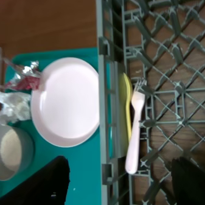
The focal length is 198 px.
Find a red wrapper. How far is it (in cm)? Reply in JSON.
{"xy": [25, 77], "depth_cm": 42.8}
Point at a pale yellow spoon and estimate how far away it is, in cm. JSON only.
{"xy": [127, 104], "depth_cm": 34.3}
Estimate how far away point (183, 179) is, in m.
0.078
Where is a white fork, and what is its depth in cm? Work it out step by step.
Location: (135, 132)
Edges: (130, 174), (139, 92)
Size in pixels = sqrt((139 - 130)^2 + (174 - 92)^2) = 82 px
True size ≈ 13.5 cm
Depth = focal length * true size / size in pixels = 198 * 13.5 / 82 = 32.6 cm
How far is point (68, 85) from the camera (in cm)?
43.2
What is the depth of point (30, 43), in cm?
50.0
